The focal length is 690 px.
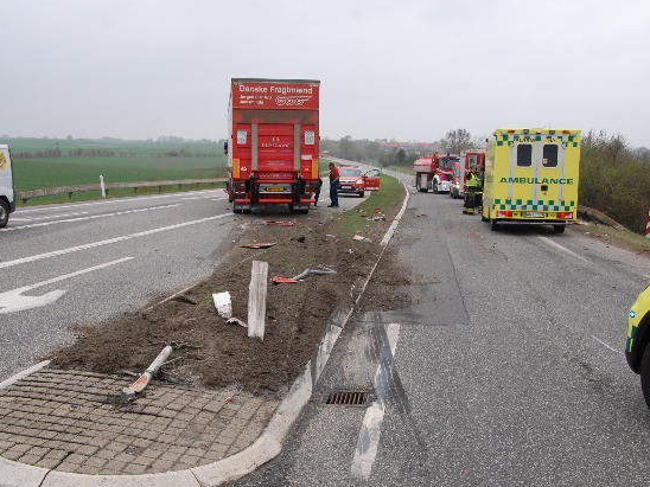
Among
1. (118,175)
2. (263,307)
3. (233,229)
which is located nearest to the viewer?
(263,307)

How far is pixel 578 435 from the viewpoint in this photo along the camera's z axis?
457cm

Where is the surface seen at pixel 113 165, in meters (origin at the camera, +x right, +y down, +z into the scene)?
(-18.03, -6.66, 58.47)

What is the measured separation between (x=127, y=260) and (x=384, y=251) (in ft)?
16.5

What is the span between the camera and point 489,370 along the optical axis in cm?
599

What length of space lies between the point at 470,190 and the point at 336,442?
2302 centimetres

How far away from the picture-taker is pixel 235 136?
69.7 ft

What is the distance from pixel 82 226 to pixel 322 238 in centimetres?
663

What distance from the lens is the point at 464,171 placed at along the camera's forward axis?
34604 millimetres

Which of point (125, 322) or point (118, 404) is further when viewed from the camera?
point (125, 322)

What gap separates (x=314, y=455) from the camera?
4.21 metres

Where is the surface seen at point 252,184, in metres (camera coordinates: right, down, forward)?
(-2.31, -1.87, 21.71)

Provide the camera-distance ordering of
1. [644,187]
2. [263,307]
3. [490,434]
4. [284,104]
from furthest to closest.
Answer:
[644,187] → [284,104] → [263,307] → [490,434]

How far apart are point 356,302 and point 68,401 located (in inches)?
179

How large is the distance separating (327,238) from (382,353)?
865 centimetres

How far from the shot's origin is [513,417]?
4.86 metres

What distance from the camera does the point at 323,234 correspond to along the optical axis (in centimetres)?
1611

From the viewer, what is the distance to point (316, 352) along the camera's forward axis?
256 inches

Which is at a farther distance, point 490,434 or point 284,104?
point 284,104

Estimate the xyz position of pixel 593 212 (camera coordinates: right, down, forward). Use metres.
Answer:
(10.82, -1.24, 27.77)

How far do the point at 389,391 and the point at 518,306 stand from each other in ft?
12.8

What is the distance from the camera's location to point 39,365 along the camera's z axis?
582 cm

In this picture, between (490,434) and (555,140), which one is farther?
(555,140)
